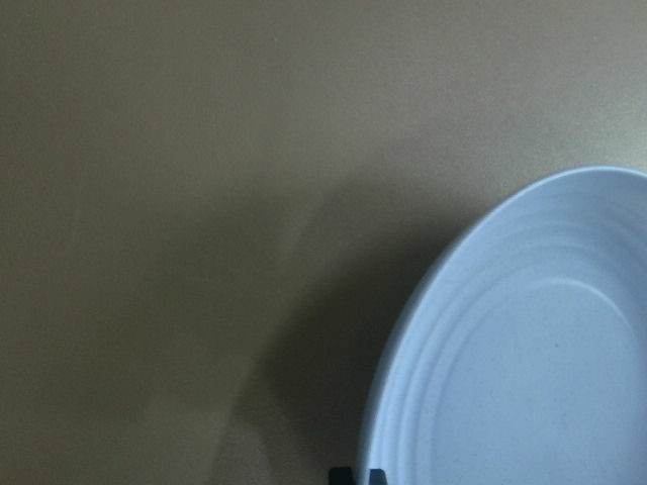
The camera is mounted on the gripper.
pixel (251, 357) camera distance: 170 millimeters
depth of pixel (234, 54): 165 millimeters
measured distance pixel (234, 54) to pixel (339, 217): 70 millimeters
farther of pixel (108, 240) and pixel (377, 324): Pixel (377, 324)
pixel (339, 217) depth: 182 millimeters
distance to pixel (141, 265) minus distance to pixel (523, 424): -42 millimeters
